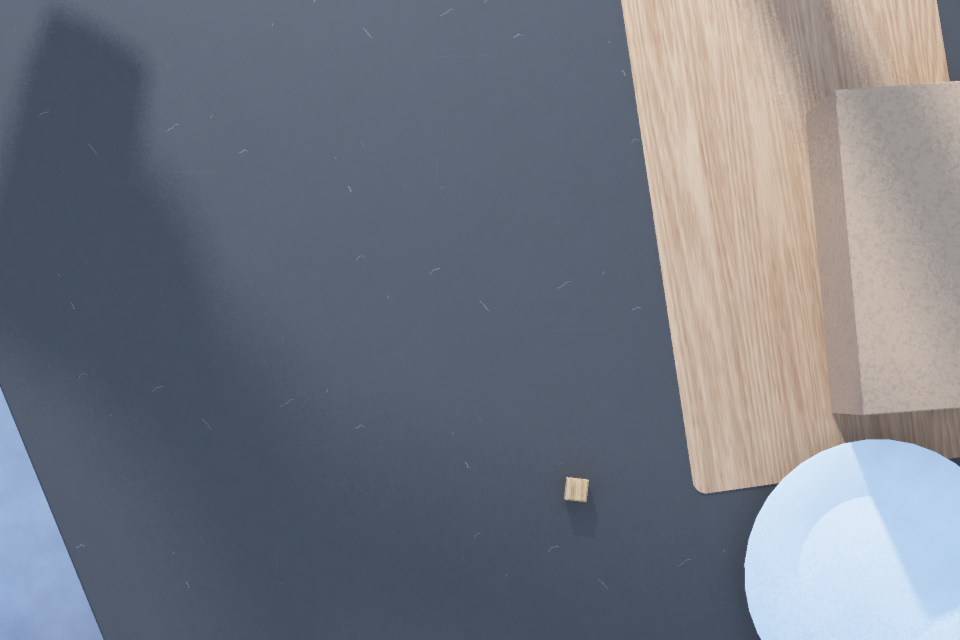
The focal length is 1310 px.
Is the block at (576, 489) less than 60 cm away from where the picture was taken?
(A) No
(B) Yes
Answer:
(A)
Give me the direct distance from the surface at (864, 553) to the block at (576, 489).
(A) 24.5 cm
(B) 11.6 cm
(C) 16.8 cm
Answer:
(A)
How far is it from the surface at (924, 167) over to the surface at (103, 590)?
(A) 74.0 cm
(B) 51.7 cm
Answer:
(A)
